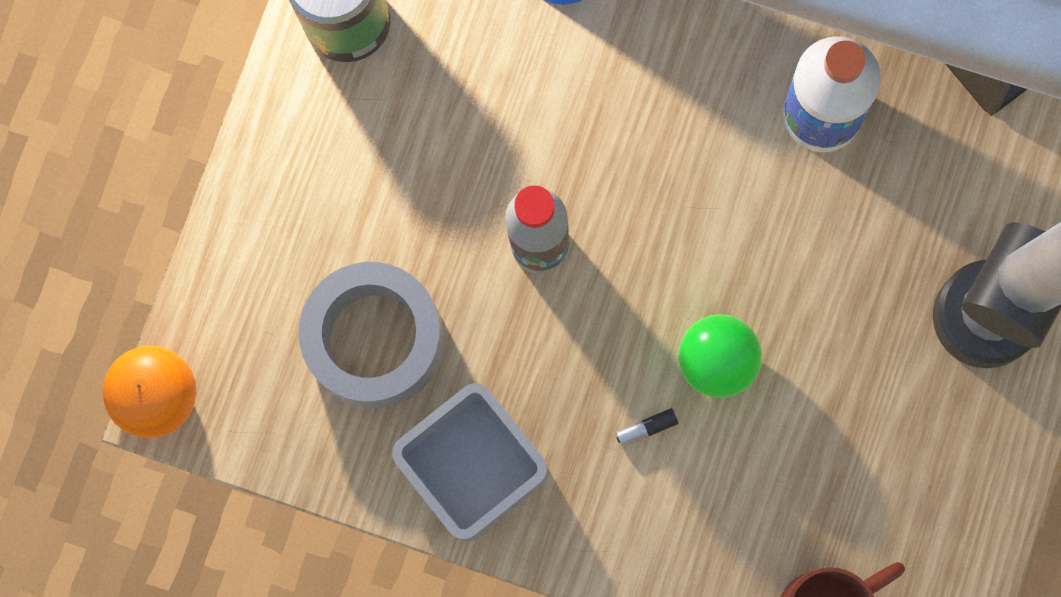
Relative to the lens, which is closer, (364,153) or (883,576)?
(883,576)

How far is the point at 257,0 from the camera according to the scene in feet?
7.659

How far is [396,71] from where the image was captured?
1590 millimetres

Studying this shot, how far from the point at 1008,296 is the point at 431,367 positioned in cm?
45.6

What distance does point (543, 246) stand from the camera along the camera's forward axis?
1.450 m

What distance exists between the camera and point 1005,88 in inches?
56.77

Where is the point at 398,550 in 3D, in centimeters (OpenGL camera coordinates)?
(-15.6, -29.7, -220.7)

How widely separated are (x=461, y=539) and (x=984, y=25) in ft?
2.314

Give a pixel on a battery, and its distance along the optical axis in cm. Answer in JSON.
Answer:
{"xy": [646, 427], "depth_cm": 151.4}

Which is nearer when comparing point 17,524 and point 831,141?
point 831,141

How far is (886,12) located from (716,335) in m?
0.563

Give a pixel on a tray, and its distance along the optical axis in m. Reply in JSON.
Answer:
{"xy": [471, 462], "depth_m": 1.526}

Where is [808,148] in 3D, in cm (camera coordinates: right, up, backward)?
(23.1, 12.5, -156.1)

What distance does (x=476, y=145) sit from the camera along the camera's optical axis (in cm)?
157.6

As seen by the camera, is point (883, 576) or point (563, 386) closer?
point (883, 576)

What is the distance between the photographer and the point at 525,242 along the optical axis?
1.447 m

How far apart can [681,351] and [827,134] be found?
212mm

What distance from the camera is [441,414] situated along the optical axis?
149.4 centimetres

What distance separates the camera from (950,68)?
156.7 centimetres
